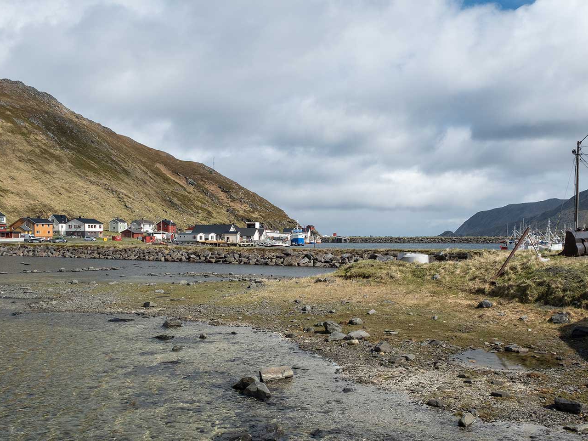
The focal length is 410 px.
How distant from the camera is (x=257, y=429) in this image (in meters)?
11.3

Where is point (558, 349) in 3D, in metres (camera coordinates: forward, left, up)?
(17.78, -11.58, -5.67)

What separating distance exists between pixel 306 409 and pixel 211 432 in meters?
2.97

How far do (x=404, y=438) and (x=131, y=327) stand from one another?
17.9 metres

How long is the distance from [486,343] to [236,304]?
58.8 feet

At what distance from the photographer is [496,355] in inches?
690

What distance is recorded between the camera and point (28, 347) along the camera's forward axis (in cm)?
1972

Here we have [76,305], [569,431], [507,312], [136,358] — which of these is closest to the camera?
[569,431]

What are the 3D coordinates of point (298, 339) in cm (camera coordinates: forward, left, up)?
(2075, -23, -602)

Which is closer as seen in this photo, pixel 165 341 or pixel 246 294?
pixel 165 341

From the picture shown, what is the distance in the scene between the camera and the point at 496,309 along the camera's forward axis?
25.7 m

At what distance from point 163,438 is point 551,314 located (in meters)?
21.8

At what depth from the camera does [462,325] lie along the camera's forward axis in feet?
74.8

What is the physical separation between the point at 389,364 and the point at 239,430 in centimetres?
746

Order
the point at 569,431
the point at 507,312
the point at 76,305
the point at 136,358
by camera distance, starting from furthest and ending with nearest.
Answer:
the point at 76,305 → the point at 507,312 → the point at 136,358 → the point at 569,431

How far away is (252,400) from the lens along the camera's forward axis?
13.3 m

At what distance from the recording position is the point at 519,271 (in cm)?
3012

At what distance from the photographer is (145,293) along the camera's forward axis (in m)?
37.3

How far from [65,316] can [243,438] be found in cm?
2144

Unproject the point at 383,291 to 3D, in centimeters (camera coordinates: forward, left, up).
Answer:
(3331, -727, -583)

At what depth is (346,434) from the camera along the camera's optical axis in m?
11.0

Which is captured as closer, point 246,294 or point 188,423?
point 188,423

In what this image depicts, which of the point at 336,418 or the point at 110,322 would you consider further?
the point at 110,322
